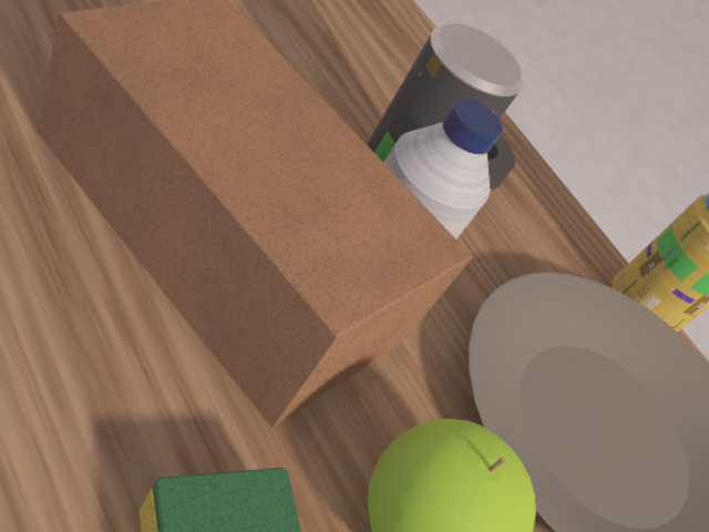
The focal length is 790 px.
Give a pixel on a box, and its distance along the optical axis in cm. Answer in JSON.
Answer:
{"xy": [243, 195], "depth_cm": 37.6}

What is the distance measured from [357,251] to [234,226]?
0.200 feet

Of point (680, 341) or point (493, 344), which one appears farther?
point (680, 341)

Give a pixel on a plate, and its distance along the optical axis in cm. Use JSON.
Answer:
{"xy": [595, 405], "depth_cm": 51.1}

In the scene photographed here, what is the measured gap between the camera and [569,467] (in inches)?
18.41

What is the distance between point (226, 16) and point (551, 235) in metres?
0.302

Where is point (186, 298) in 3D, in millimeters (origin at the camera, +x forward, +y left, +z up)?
(416, 88, -17)

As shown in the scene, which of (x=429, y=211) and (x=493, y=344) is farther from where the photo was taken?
(x=493, y=344)

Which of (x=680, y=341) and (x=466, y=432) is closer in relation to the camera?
(x=466, y=432)

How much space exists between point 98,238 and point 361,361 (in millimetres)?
160

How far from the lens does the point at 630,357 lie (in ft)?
1.808

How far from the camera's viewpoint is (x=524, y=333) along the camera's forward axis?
517 mm

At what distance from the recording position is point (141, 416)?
0.379m

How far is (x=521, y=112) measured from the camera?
220.9 cm

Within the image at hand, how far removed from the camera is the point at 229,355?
1.335ft

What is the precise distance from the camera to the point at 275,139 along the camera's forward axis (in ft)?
1.353

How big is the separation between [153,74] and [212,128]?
0.043m

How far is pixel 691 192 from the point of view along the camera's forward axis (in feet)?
7.669

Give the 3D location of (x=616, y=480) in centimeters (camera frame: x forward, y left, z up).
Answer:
(47.7, -15.8, -12.9)
